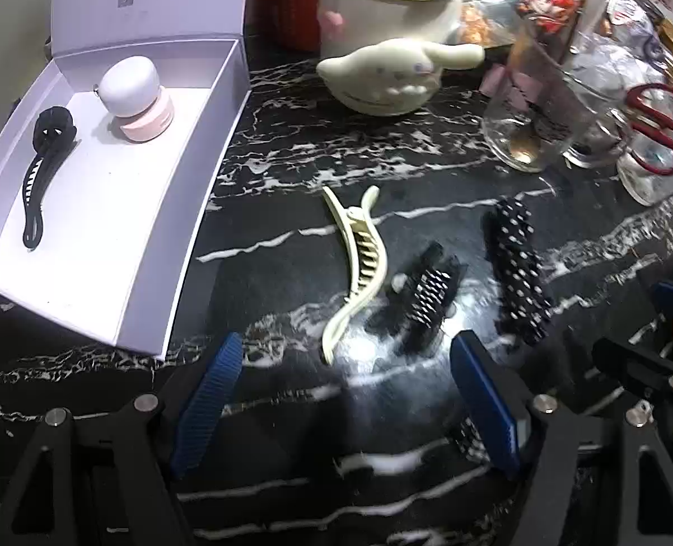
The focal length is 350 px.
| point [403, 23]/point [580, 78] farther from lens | point [580, 78] |
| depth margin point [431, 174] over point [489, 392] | 16.2cm |
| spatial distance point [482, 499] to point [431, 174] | 23.9cm |
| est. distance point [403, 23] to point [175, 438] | 21.5cm |
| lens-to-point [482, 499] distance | 17.7cm |
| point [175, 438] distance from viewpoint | 6.7cm |
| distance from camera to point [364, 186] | 23.9cm |
